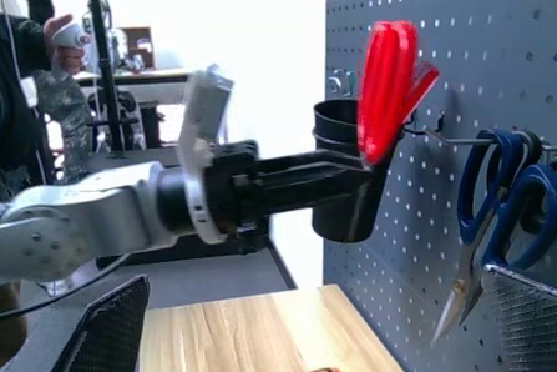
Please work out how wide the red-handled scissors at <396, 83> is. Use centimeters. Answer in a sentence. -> Edge to edge, the red-handled scissors at <396, 83> spans 5.0 cm.
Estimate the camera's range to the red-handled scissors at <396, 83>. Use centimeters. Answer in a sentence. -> From the lens, the red-handled scissors at <396, 83> is about 36.5 cm away.
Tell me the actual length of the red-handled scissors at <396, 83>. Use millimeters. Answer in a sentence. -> The span of the red-handled scissors at <396, 83> along its longest direction is 104 mm.
